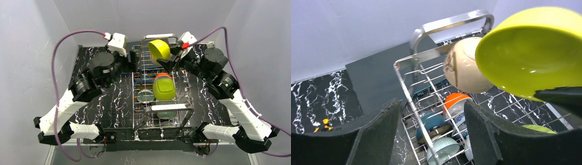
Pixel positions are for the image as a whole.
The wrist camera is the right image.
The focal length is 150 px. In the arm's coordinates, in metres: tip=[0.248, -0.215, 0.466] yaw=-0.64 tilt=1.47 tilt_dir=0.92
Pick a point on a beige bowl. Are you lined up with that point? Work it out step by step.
Beige bowl: pixel (462, 70)
Where the gripper would land if lowered vertically: (426, 128)
Offset right in the image ≈ 0.060 m
Offset up in the image ≈ 0.098 m
Image right, in the arm's axes = (cos(yaw), sin(yaw)) = (cos(-0.64), sin(-0.64)) = (0.802, -0.597)
Image up, in the arm's axes = (-sin(yaw), cos(yaw)) = (0.597, 0.802)
Move = offset right * image right + offset up * image up = 0.060 * (0.802, -0.597) + 0.098 * (0.597, 0.802) = (0.107, 0.043) m
Goal = tip + move = (0.248, -0.215) + (0.107, 0.043) = (0.355, -0.172) m
Length of the move = sqrt(0.107^2 + 0.043^2) = 0.115 m
Lined up (within 0.02 m)? 0.115 >= 0.02, so no
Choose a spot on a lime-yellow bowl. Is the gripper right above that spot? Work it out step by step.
Lime-yellow bowl: pixel (531, 51)
Where the gripper would land if lowered vertically: (426, 128)
Offset right in the image ≈ 0.119 m
Offset up in the image ≈ 0.063 m
Image right, in the arm's axes = (cos(yaw), sin(yaw)) = (cos(-0.64), sin(-0.64)) = (0.802, -0.597)
Image up, in the arm's axes = (-sin(yaw), cos(yaw)) = (0.597, 0.802)
Move = offset right * image right + offset up * image up = 0.119 * (0.802, -0.597) + 0.063 * (0.597, 0.802) = (0.133, -0.021) m
Goal = tip + move = (0.248, -0.215) + (0.133, -0.021) = (0.381, -0.236) m
Length of the move = sqrt(0.133^2 + (-0.021)^2) = 0.135 m
Lined up (within 0.02 m)? 0.135 >= 0.02, so no
